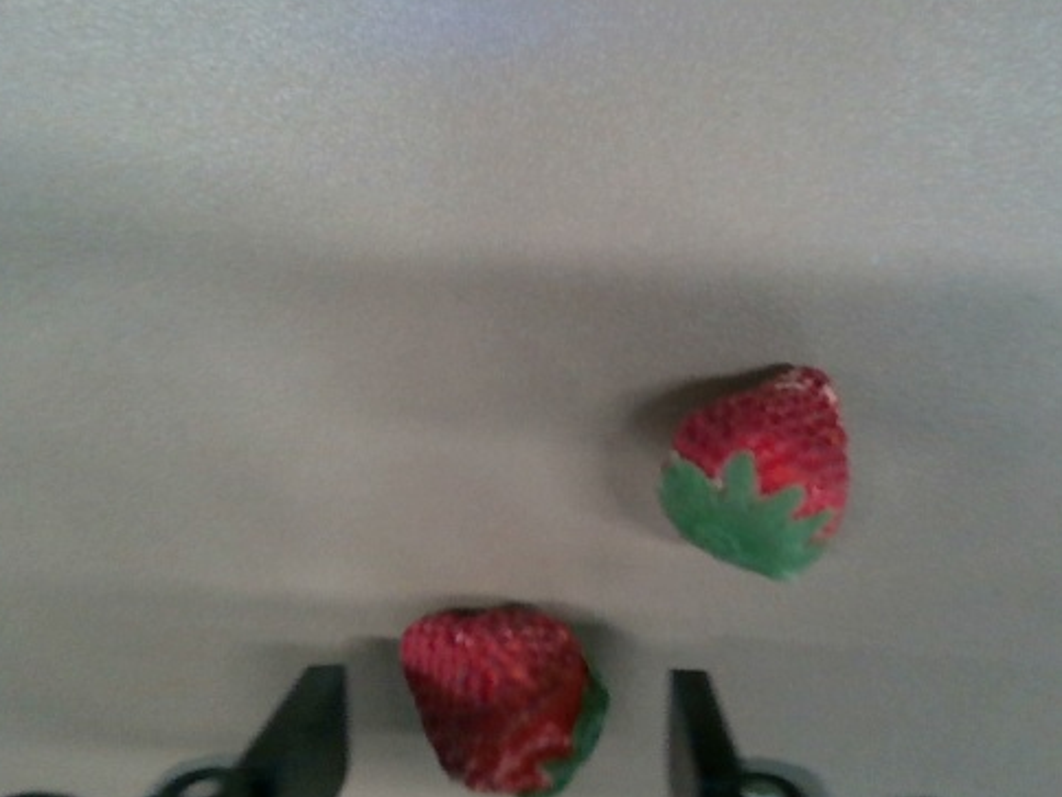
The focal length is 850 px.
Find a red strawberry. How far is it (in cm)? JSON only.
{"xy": [512, 705], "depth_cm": 14.7}
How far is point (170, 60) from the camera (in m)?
0.138
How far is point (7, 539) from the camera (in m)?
0.159
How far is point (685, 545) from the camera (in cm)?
16.5
